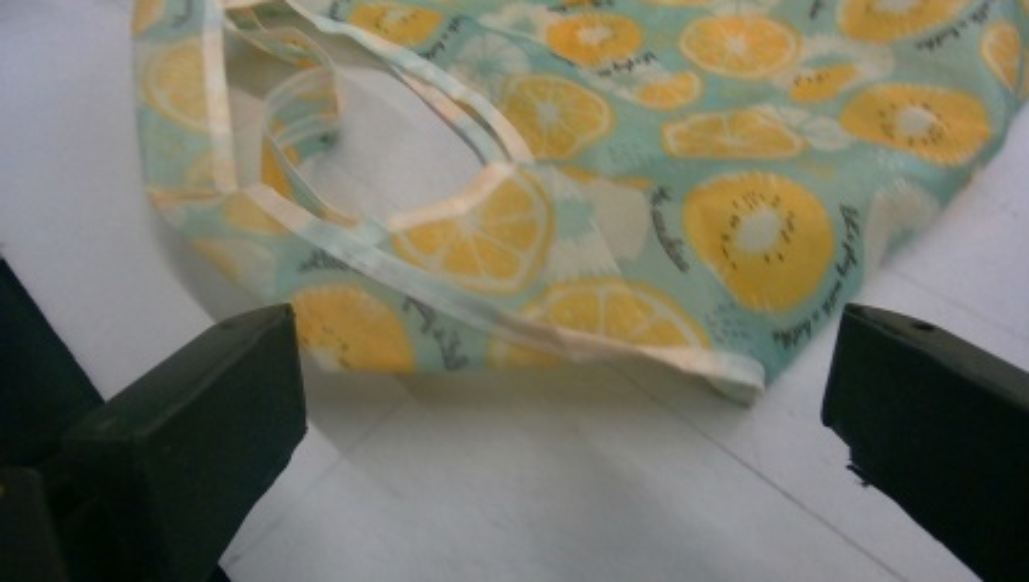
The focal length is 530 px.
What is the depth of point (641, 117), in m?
0.209
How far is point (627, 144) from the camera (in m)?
0.194
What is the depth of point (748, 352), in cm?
14.1
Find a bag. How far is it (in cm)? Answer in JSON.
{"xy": [724, 141], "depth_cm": 19.6}
